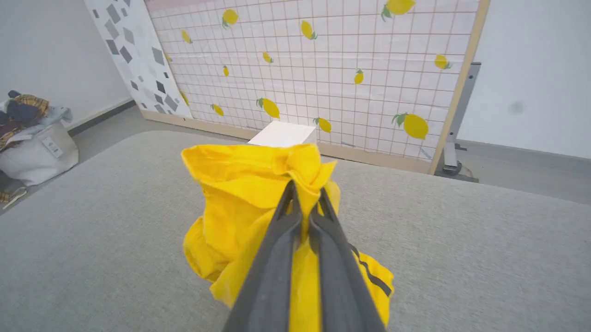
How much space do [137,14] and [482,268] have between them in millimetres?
1464

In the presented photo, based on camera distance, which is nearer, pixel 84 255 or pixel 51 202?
pixel 84 255

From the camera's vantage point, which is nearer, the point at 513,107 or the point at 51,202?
the point at 51,202

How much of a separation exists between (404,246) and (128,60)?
1620 millimetres

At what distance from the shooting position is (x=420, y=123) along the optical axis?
0.755 m

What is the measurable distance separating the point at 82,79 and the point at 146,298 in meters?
1.977

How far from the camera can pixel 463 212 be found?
0.968ft

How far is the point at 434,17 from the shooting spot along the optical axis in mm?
581

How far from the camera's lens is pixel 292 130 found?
95.4 cm

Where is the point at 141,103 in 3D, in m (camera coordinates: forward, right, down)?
(1.484, -1.017, -0.399)

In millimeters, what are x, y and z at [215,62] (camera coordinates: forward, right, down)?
(996, -350, -448)

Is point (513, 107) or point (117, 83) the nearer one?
point (513, 107)

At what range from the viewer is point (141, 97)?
1.431 m

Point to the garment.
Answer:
(239, 194)

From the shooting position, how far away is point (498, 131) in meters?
0.817

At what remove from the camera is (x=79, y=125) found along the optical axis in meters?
1.571

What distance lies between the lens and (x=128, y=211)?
0.355 m

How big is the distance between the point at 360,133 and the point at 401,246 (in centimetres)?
66.5
